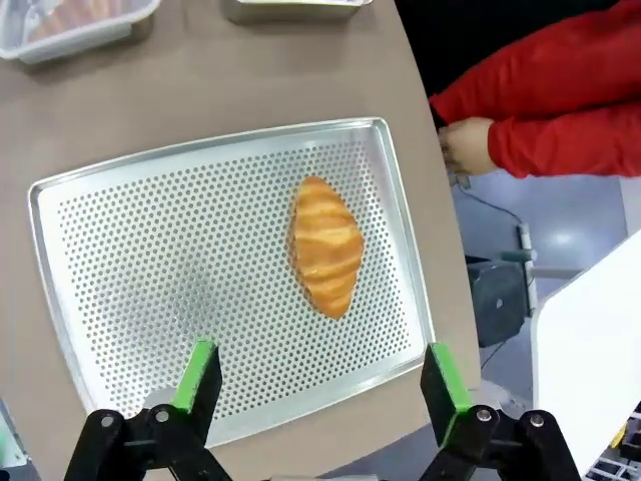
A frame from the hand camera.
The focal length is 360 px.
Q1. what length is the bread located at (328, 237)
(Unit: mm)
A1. 131 millimeters

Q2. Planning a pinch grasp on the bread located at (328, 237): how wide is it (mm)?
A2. 69 millimeters

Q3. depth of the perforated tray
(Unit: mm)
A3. 331 millimeters

